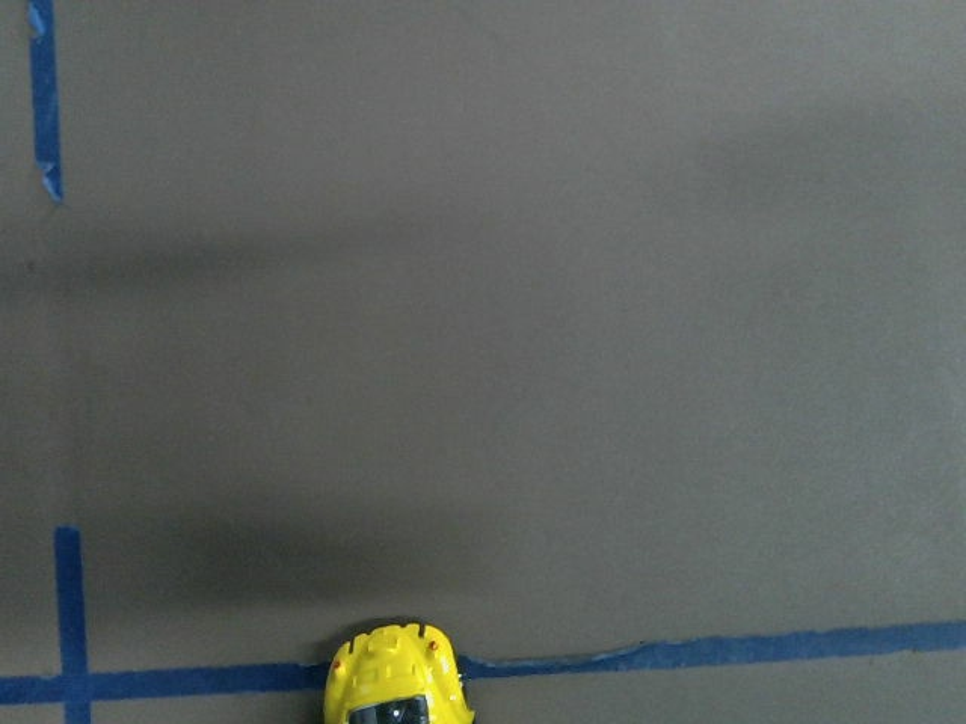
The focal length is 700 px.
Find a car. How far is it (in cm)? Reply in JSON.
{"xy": [394, 674], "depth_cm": 22.3}
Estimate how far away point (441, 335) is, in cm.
25.4
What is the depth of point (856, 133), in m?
0.252
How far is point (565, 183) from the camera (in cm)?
25.6
